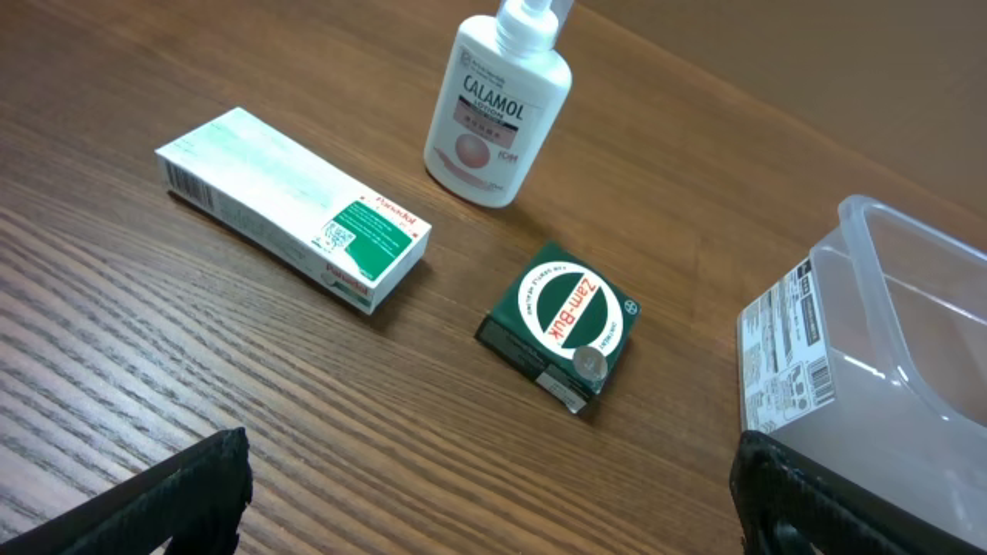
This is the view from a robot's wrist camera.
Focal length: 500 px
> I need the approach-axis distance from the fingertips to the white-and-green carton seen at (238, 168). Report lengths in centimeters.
around 16.0 centimeters
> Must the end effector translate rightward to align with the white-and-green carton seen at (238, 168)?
no
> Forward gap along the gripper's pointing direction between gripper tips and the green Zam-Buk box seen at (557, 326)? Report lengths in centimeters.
around 13.5 centimeters
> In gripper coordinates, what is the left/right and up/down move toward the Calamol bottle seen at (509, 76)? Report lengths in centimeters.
0.7 centimeters right; 5.4 centimeters up
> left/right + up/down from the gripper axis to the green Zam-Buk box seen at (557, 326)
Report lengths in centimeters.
3.0 centimeters right; 5.4 centimeters down
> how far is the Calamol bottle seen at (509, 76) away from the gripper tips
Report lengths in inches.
around 7.6 inches
